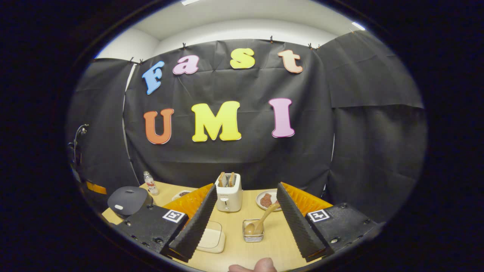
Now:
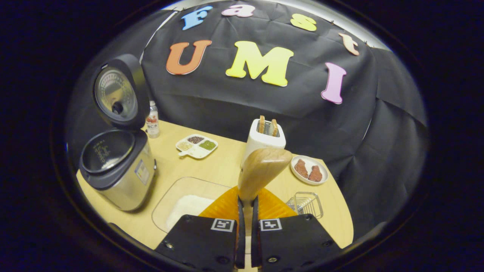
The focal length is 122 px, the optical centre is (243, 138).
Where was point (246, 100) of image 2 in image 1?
[214, 157]
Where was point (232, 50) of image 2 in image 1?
[191, 116]
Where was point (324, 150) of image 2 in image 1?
[299, 175]
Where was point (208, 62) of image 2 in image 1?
[177, 131]
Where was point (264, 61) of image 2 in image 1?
[218, 121]
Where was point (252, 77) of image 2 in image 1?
[213, 138]
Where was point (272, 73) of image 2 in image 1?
[226, 130]
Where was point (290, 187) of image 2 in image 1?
[256, 218]
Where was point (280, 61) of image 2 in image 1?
[230, 117]
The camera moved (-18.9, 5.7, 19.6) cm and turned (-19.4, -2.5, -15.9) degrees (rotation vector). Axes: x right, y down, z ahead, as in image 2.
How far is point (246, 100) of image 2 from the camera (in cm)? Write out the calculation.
Match in image 1: (214, 157)
Lens distortion: too large to triangulate
Depth ~ 67.3 cm
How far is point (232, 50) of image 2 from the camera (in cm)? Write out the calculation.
Match in image 1: (191, 116)
Lens distortion: too large to triangulate
Depth ~ 54.6 cm
